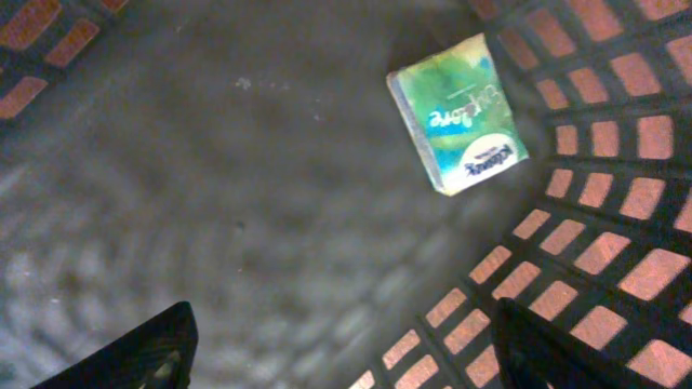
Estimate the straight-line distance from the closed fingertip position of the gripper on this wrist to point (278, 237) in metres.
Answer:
0.124

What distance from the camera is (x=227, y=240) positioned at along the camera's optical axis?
0.209m

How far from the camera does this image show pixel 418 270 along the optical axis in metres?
0.224

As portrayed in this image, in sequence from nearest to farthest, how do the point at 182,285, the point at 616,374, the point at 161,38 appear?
the point at 616,374 < the point at 161,38 < the point at 182,285

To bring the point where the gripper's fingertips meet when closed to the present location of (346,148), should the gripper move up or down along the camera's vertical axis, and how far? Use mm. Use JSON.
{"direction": "up", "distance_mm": 61}

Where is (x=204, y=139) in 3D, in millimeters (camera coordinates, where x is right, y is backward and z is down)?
(-81, -199, -31)

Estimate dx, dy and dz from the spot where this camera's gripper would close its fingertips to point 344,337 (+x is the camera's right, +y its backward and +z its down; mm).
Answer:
(-1, -132, 59)

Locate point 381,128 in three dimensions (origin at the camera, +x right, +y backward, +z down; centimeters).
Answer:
(2.0, -20.7, -4.0)

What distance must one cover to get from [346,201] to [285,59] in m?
0.088

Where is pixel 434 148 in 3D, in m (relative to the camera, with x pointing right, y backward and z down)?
(0.047, -0.191, -0.025)

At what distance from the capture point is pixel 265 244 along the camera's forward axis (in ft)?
0.696

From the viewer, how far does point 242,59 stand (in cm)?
19.4

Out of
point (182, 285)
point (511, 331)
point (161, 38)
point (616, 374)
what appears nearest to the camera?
point (616, 374)

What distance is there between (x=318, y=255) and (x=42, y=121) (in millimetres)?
166

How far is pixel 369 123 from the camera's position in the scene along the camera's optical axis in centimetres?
20.6

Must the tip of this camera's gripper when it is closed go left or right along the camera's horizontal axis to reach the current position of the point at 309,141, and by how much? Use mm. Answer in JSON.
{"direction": "left", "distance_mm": 21}

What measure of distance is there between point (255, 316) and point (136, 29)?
6.90 inches

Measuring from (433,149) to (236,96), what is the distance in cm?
11.3

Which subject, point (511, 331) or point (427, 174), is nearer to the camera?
point (511, 331)

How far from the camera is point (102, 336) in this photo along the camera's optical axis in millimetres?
210

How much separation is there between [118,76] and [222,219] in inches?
3.75

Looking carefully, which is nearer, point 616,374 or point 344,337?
point 616,374

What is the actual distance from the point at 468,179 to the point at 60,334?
25.6cm

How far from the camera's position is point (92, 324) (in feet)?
0.682

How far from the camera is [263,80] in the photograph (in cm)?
19.7

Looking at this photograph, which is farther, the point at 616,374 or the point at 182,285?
the point at 182,285

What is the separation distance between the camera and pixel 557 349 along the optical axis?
6.8 centimetres
